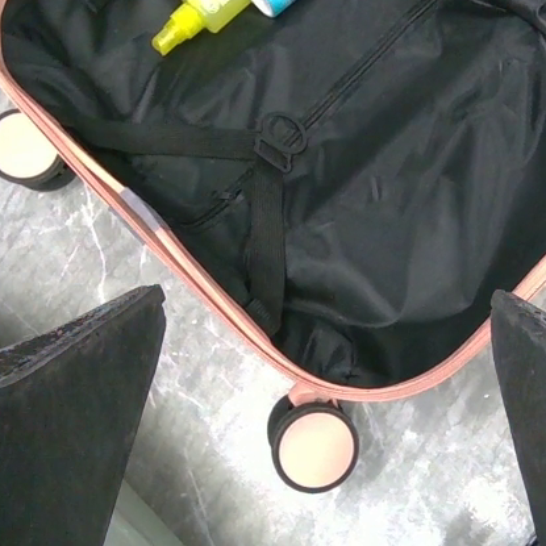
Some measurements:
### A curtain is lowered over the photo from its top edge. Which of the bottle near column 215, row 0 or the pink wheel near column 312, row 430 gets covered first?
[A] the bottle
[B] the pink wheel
A

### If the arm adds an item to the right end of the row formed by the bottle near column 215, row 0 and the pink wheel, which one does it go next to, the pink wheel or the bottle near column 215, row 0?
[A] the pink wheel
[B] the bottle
A

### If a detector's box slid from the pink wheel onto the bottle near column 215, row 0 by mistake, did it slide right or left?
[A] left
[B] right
A

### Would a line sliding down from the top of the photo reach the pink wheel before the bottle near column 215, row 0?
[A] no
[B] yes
A

